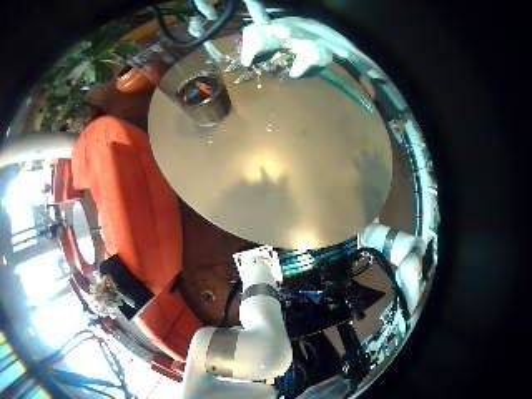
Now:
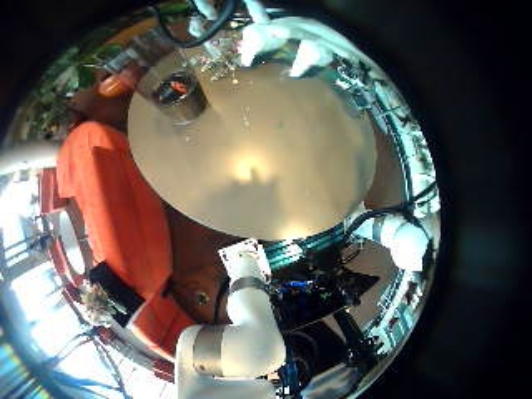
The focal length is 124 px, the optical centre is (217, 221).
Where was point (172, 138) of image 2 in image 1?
[194, 140]
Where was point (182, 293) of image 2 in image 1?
[189, 290]
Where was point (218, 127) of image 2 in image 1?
[243, 132]
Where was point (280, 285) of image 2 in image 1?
[289, 292]
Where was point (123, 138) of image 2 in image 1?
[142, 135]
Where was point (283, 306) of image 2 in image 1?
[290, 314]
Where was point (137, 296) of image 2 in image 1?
[146, 291]
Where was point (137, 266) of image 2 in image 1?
[148, 262]
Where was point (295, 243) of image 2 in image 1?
[308, 253]
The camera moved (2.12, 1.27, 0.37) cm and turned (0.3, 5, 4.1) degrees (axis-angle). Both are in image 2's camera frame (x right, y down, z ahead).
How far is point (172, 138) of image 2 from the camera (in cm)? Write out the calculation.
Same point in image 1: (194, 140)
Lens distortion: too large to triangulate
Estimated depth ≈ 28.7 cm
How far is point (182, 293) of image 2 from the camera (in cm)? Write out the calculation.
Same point in image 1: (189, 290)
Lens distortion: too large to triangulate
Estimated depth ≈ 126.2 cm
